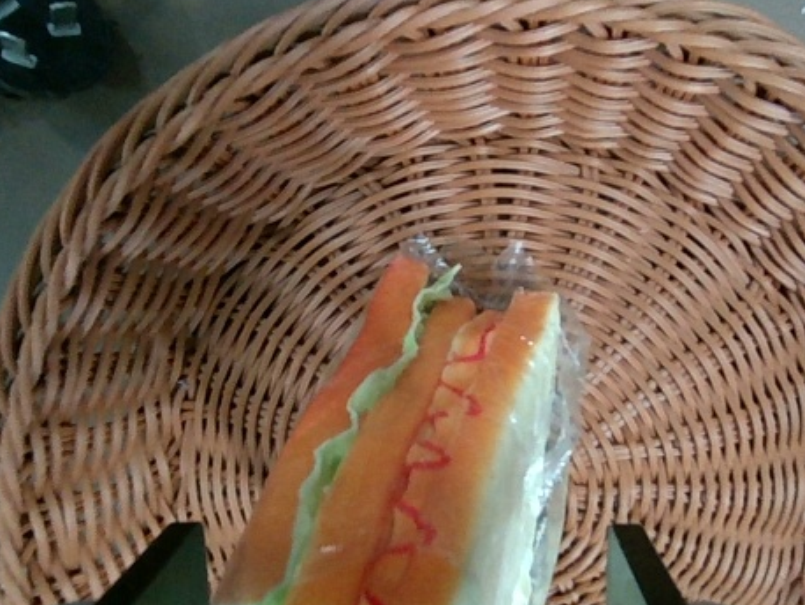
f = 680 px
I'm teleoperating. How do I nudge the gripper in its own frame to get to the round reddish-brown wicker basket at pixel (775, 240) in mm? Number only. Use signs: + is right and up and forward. 107, 68, 53
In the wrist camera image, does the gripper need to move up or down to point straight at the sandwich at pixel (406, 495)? up
